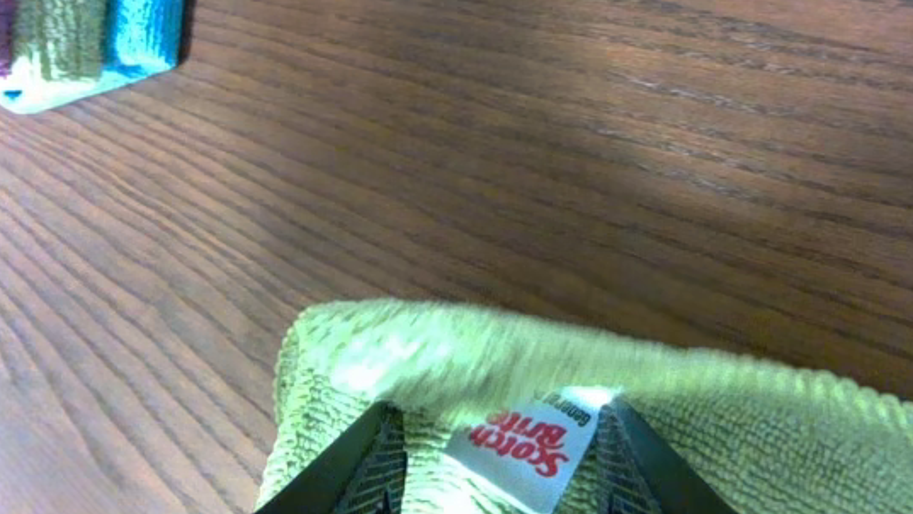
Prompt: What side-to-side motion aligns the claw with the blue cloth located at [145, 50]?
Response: Best guess: 11.7 centimeters to the left.

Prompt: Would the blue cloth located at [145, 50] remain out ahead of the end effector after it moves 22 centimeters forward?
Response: No.

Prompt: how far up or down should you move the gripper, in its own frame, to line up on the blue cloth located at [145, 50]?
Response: It's 5.2 centimeters up.

